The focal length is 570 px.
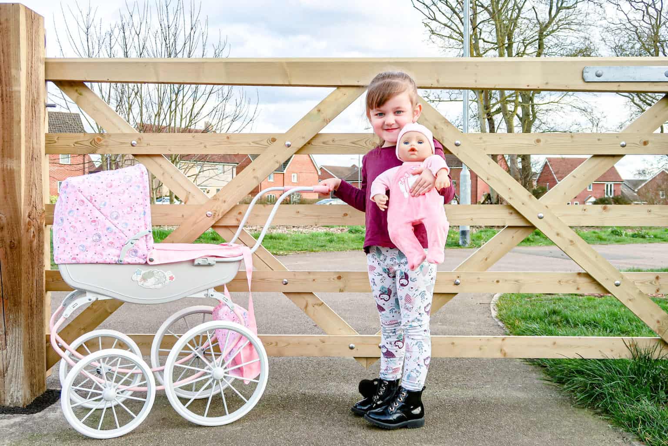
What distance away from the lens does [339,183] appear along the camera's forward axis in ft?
10.5

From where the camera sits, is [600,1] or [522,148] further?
[600,1]

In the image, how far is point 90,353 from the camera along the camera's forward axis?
9.16 feet

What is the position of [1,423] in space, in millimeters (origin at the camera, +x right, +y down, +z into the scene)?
(-1787, 1075, 3068)

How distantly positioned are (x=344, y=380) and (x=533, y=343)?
4.03ft

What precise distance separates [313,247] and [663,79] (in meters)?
8.89

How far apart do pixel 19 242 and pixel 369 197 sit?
205 cm

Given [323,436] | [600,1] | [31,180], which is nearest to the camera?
[323,436]

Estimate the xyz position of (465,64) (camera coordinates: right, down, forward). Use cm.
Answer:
(80, -97, 349)

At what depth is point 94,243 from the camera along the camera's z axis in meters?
2.82

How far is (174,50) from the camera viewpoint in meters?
12.5

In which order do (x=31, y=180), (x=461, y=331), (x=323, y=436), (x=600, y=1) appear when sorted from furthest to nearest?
(x=600, y=1), (x=461, y=331), (x=31, y=180), (x=323, y=436)

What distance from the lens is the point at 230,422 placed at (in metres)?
2.98

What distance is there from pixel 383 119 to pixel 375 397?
149cm

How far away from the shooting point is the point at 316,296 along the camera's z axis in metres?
3.63

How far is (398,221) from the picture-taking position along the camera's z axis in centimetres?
281

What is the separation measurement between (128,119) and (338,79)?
397 inches

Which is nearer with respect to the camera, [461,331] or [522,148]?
[522,148]

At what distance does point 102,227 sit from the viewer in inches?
111

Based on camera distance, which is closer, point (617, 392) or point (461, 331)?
point (617, 392)

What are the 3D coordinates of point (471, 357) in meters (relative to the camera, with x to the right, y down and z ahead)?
(0.91, 0.89, 3.78)

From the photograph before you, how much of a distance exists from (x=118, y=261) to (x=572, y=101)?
63.3 ft

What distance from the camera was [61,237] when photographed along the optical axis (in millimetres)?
2807
